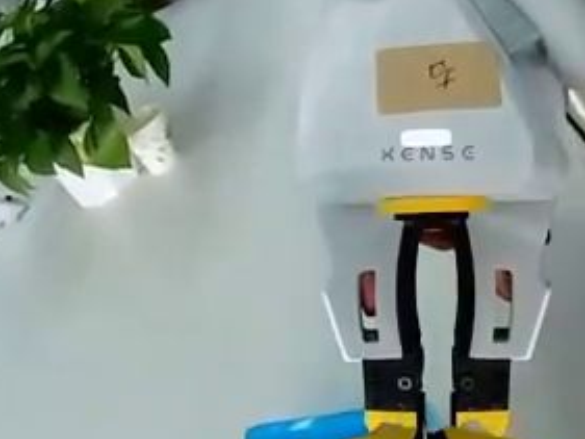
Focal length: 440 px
> Estimate how far from the lens the spot at column 492, row 267 is.
5.5 inches
> From where this photo was taken, how far away is the spot at column 71, row 71?
15.5 inches
> how far the spot at column 236, row 207 from the spot at column 492, row 267
15.0 inches
> Is the gap between the camera and the spot at column 236, row 207 smaller than 30 inches? (yes/no)
yes
> Tell me: the spot at column 92, row 290 or the spot at column 259, row 17, which is nearer the camera?
the spot at column 92, row 290
> Is it more than 5 inches from the camera to the spot at column 315, row 144? (yes/no)
no
> What distance separates the spot at column 82, row 375 from the camera?
16.4 inches
> How far would I have to move to get from the spot at column 82, row 375 to the spot at column 259, row 17 in a straight line?
32.0 inches
